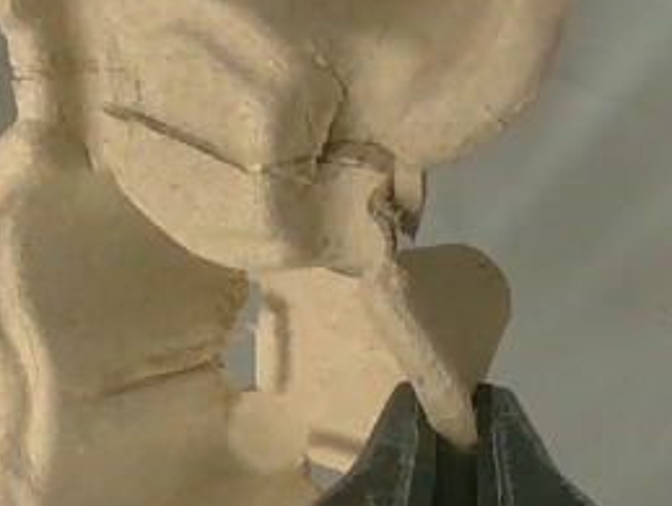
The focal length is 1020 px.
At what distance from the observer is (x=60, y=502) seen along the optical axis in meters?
0.179

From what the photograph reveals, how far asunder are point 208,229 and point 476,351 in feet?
0.135

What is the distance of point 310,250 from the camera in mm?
131

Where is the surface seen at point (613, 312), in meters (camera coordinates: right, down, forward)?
(0.113, 0.024, 0.402)

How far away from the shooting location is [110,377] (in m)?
0.178

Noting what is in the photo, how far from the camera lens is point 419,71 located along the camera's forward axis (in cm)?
11.7

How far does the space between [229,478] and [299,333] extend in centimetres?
4.1

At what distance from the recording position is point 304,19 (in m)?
0.124

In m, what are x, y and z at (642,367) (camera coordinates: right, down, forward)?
(0.126, 0.047, 0.405)

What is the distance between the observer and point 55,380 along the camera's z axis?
0.172m

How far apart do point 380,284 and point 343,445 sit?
0.052 metres

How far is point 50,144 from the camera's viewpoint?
0.512ft

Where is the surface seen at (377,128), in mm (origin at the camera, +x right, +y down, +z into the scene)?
(5, -15, 124)

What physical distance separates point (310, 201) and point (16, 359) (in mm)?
69

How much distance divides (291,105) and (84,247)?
59 millimetres

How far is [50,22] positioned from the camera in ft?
0.489

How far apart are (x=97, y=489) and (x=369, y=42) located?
0.100 m

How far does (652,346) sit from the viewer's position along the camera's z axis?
1.325ft
